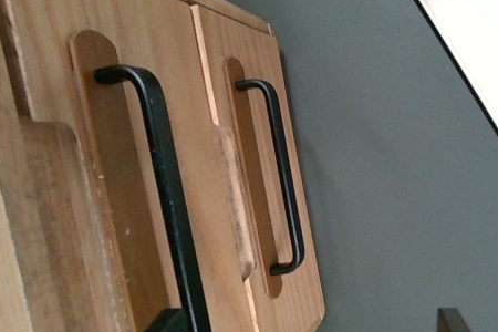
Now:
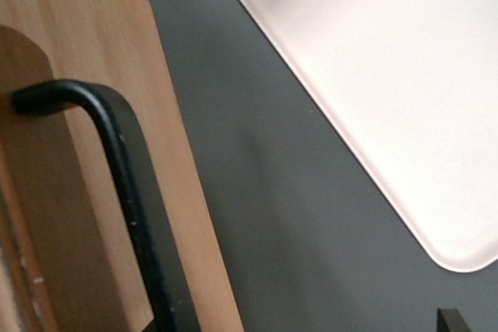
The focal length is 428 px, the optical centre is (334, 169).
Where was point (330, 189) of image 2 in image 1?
[457, 138]
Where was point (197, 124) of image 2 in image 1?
[343, 72]
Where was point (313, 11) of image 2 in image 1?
out of view
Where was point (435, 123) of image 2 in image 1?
out of view
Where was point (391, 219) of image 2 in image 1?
out of view
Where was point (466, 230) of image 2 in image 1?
out of view
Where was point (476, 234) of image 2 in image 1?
out of view
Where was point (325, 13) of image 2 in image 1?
out of view
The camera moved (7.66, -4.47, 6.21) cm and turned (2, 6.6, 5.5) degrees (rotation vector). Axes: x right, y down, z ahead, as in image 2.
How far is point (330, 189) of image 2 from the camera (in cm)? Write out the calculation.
In image 1: (457, 138)
Lens distortion: small
With the camera's turn undone = (457, 138) rotated by (-2, -6.6, -5.5) degrees = (402, 145)
Shift in x = 402 − 330 = 72 px
Pixels from centre = 402 − 334 = 68 px
Depth = (focal length × move right − pixels from centre × move ahead) / shift = (428 × 7.66 − 68 × 6.21) / 72 = (3278.48 − 422.28) / 72 = 2856.2 / 72 = 39.7 cm
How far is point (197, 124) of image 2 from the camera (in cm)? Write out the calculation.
In image 1: (343, 72)
Lens distortion: small
With the camera's turn undone = (343, 72) rotated by (-2, -6.6, -5.5) degrees = (285, 89)
Shift in x = 285 − 197 = 88 px
Pixels from centre = 285 − 334 = -49 px
Depth = (focal length × move right − pixels from centre × move ahead) / shift = (428 × 7.66 − (-49) × 6.21) / 88 = (3278.48 − (-304.29)) / 88 = 3582.77 / 88 = 40.7 cm
